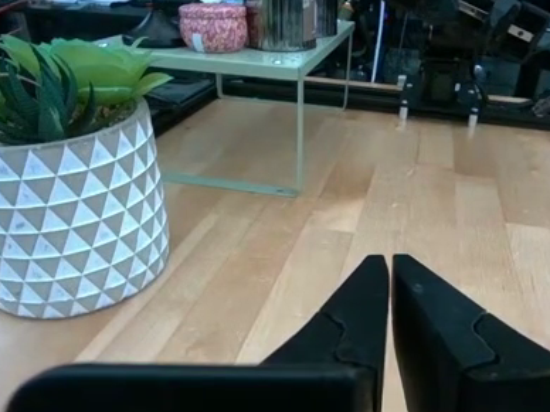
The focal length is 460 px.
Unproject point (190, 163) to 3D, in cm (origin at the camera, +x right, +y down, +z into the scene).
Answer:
(-9.5, -4.9, 54.8)

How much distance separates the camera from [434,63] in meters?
0.657

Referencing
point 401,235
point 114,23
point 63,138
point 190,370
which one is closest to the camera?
point 190,370

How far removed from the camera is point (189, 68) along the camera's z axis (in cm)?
42.7

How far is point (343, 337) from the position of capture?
0.213ft

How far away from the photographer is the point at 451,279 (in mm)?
343

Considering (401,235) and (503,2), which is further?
(503,2)

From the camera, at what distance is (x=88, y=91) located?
28.4 cm

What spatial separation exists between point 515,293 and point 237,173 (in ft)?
1.028

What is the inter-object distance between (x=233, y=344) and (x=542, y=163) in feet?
1.490

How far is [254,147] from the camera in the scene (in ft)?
1.918

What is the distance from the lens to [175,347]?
0.974ft

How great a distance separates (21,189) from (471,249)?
0.327 metres

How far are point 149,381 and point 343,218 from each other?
0.399m

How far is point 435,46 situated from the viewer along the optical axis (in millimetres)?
644

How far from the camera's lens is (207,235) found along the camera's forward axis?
41.1cm

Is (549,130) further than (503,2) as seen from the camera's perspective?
Yes

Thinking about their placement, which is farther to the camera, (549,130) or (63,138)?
(549,130)

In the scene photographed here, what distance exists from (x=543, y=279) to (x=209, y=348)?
0.258 m

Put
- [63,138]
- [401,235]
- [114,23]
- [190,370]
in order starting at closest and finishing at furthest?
[190,370] → [63,138] → [401,235] → [114,23]

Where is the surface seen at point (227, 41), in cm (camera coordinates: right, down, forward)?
(-4.3, -15.2, 43.2)

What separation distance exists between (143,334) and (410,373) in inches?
10.06

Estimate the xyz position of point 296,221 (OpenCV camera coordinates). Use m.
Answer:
(0.022, 0.014, 0.426)
